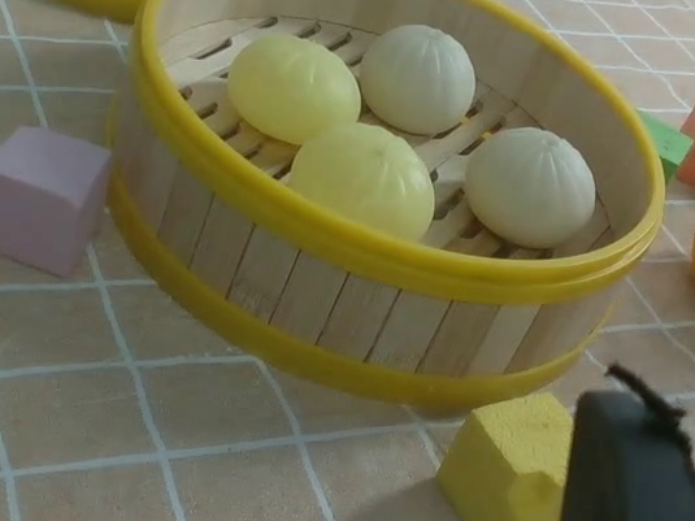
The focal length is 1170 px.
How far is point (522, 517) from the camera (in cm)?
36.1
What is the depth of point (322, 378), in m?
0.408
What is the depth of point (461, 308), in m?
0.390
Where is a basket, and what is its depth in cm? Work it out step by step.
Location: (442, 322)
Opposite edges: (130, 49), (611, 304)
Size in the image = sqrt((611 - 130)^2 + (304 - 49)^2) = 544 px
Actual size: about 19.7 cm
Distance = focal length * actual size / size in the image = 1170 * 19.7 / 544 = 42.4 cm
